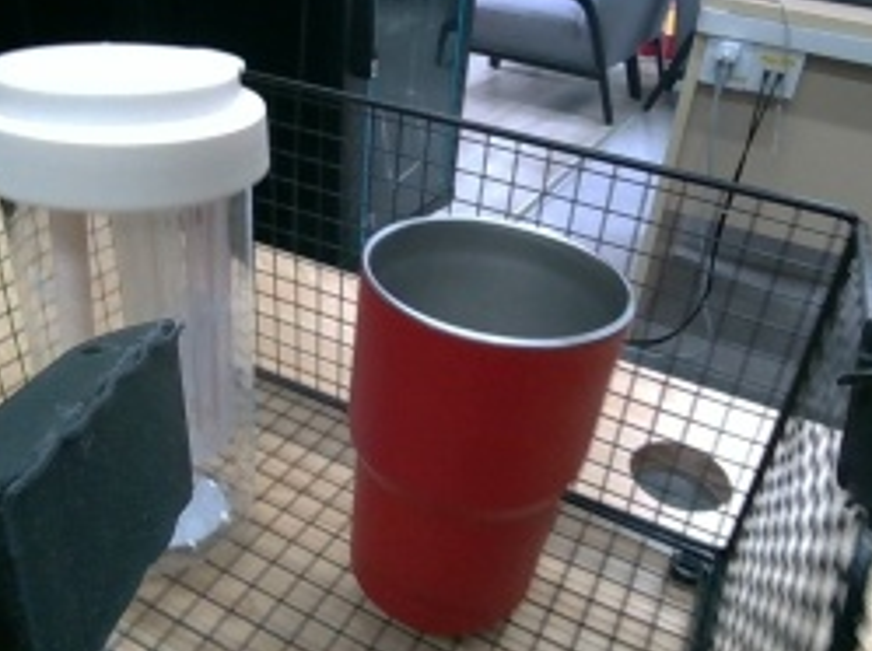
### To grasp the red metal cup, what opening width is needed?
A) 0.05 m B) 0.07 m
B

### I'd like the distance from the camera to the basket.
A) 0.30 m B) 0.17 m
A

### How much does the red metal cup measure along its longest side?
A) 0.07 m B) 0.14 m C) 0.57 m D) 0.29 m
B

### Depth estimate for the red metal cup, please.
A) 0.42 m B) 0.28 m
B

